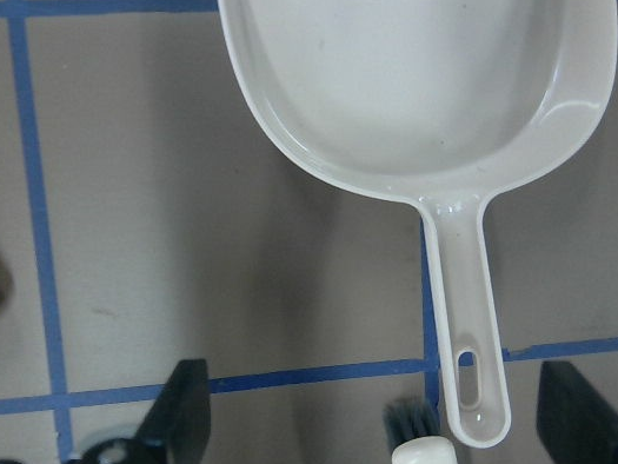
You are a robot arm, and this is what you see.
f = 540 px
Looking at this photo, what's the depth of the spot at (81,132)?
It's roughly 33.7 centimetres from the lens.
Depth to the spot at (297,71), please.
The spot at (297,71) sits about 34.6 centimetres away.
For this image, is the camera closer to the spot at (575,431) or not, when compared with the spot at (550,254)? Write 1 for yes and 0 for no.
1
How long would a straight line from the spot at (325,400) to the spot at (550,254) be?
Straight line: 18.1 centimetres.
